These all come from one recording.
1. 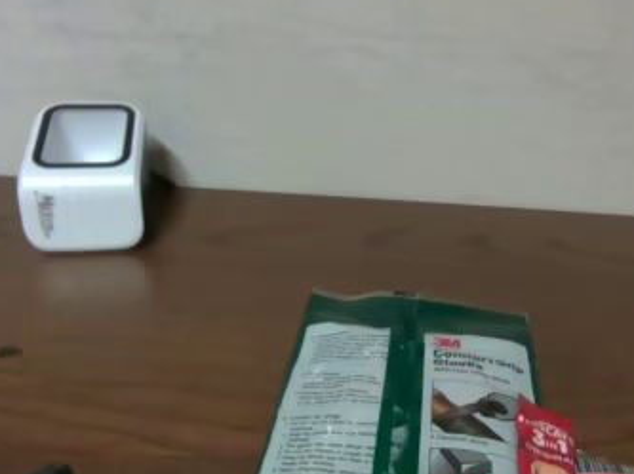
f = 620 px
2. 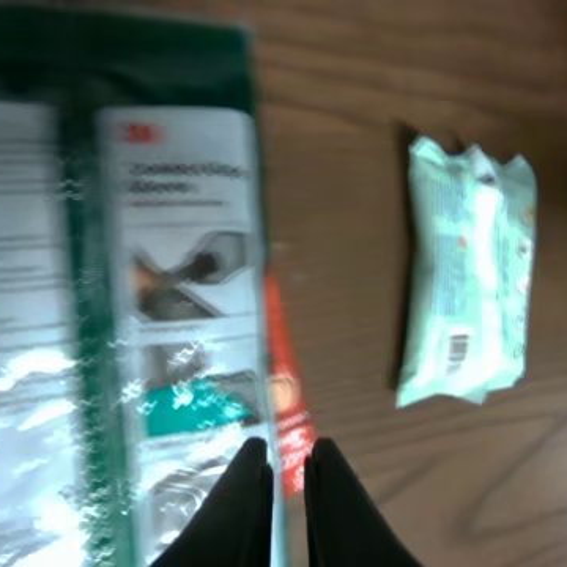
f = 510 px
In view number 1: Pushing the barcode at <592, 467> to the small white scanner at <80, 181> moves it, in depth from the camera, farther
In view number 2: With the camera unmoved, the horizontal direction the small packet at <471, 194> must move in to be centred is left.
